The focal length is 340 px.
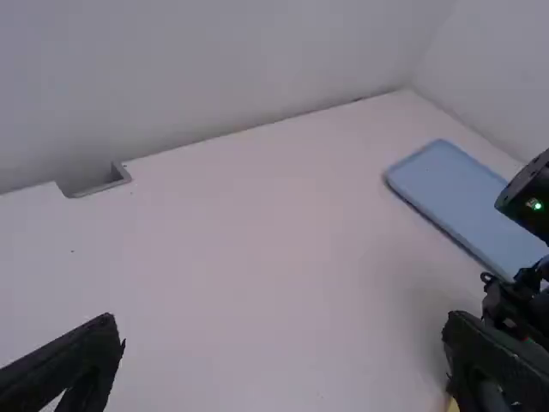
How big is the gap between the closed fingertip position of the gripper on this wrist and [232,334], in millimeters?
206

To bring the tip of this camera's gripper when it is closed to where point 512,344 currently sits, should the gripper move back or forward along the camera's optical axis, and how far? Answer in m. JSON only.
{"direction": "back", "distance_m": 0.023}

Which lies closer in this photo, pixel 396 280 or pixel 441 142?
pixel 396 280

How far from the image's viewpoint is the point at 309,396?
0.268m

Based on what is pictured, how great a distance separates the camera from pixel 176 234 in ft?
1.100

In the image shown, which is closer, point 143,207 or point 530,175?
point 530,175

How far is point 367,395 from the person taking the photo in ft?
0.929

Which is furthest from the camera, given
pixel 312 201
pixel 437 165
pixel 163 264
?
pixel 437 165

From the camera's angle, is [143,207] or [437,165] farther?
[437,165]

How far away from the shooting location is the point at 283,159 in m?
0.484

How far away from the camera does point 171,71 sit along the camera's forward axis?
0.372 meters

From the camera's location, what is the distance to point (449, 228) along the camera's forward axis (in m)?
0.477

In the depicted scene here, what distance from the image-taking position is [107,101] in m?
0.343

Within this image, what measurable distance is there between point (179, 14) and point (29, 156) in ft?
0.669

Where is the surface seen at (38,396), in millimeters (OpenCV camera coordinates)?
(-47, 36, 64)

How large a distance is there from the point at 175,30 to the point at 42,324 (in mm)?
294

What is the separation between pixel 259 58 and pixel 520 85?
61.7 cm

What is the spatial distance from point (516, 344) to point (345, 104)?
696 mm

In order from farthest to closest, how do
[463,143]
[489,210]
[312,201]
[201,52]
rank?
[463,143] → [489,210] → [312,201] → [201,52]

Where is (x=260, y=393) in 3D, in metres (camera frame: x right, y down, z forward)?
(-0.017, 0.143, 0.258)

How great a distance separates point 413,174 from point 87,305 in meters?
0.499

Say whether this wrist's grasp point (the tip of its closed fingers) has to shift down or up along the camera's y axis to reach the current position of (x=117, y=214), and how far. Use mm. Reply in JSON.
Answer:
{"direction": "up", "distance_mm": 30}

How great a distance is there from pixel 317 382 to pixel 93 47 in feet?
1.157

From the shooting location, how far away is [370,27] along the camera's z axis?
23.14 inches

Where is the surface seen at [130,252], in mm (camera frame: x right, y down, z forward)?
(-139, 40, 306)

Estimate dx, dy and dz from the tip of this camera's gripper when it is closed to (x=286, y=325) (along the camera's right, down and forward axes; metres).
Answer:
(0.004, 0.072, 0.210)

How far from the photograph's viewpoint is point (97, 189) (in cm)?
34.4
